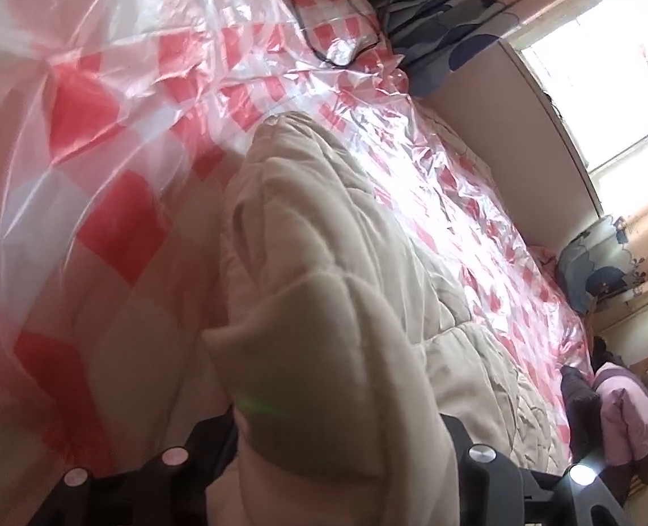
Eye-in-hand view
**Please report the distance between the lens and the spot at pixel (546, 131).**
The spot at pixel (546, 131) sits 1.102 metres from the camera.

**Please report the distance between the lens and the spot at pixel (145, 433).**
The spot at pixel (145, 433) sits 0.112 metres from the camera.

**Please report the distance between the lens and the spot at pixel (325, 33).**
The spot at pixel (325, 33) sits 0.652 metres from the camera.

